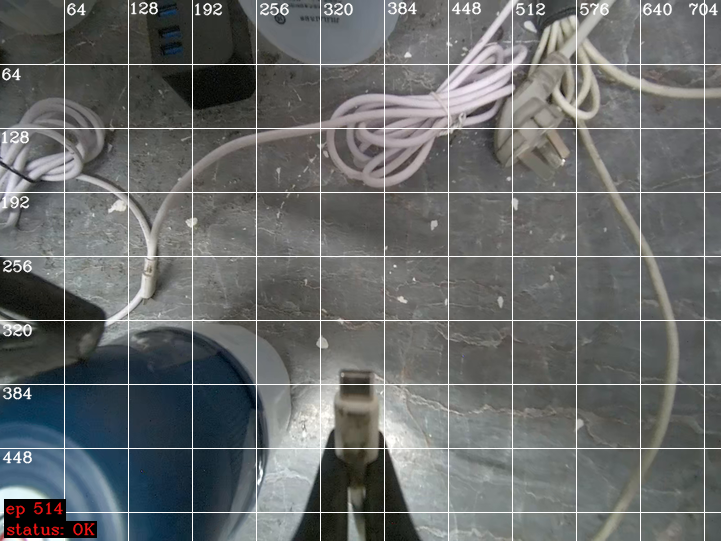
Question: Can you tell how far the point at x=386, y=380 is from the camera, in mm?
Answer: That's 186 millimeters.

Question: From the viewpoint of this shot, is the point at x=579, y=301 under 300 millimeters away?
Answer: yes

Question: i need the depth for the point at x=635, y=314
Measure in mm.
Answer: I'd estimate 179 millimeters.

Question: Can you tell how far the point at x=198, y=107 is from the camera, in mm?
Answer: Depth: 199 millimeters.

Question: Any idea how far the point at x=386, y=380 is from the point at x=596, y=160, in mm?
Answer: My estimate is 178 millimeters.

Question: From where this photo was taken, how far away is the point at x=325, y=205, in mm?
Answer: Somewhere near 193 millimeters.

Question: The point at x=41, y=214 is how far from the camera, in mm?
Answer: Roughly 205 millimeters from the viewpoint.

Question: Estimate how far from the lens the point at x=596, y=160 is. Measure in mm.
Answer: The depth is 181 millimeters.

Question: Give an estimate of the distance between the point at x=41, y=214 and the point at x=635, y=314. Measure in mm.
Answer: About 384 millimeters apart.

